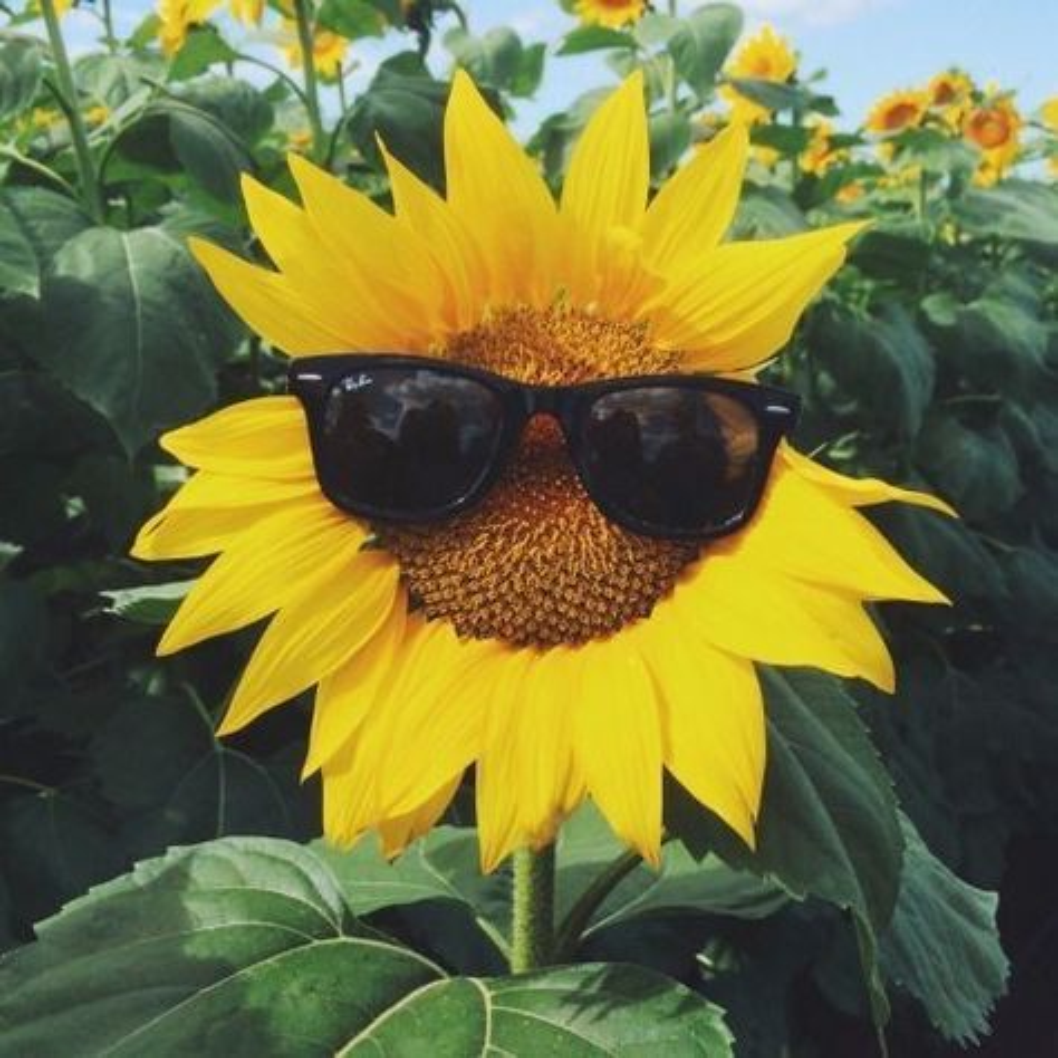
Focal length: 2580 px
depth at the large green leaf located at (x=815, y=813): 75.5 cm.
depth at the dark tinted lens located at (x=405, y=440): 75.4 cm.
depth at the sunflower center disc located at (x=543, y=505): 77.1 cm.
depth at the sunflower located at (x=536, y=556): 76.1 cm.
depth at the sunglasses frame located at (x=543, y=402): 74.6 cm.
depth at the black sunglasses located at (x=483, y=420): 74.7 cm.
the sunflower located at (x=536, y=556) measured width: 23.6 cm.
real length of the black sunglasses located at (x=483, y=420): 13.5 cm.
